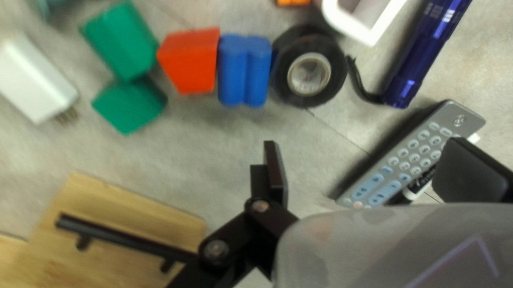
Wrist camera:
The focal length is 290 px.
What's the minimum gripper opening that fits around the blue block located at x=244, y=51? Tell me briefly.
The blue block located at x=244, y=51 measures 3.6 centimetres across.
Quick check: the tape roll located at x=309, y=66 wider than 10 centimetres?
no
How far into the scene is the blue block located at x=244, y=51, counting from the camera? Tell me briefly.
The blue block located at x=244, y=51 lies at roughly 19.0 centimetres from the camera.
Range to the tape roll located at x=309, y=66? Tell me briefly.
In camera coordinates, the tape roll located at x=309, y=66 has a depth of 20.8 centimetres.
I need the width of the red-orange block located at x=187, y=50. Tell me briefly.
Width-wise, the red-orange block located at x=187, y=50 comes in at 3.6 centimetres.
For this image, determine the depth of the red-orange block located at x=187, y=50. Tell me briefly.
From the viewpoint of this photo, the red-orange block located at x=187, y=50 is 18.4 centimetres away.
